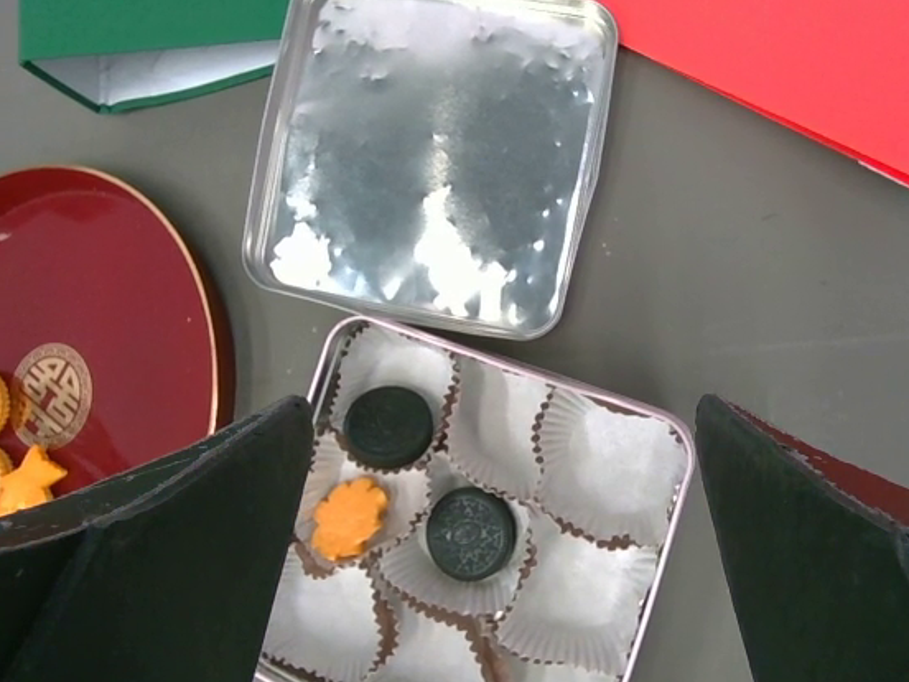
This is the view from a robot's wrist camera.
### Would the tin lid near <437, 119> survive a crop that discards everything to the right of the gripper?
Yes

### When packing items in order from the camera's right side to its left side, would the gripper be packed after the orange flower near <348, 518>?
No

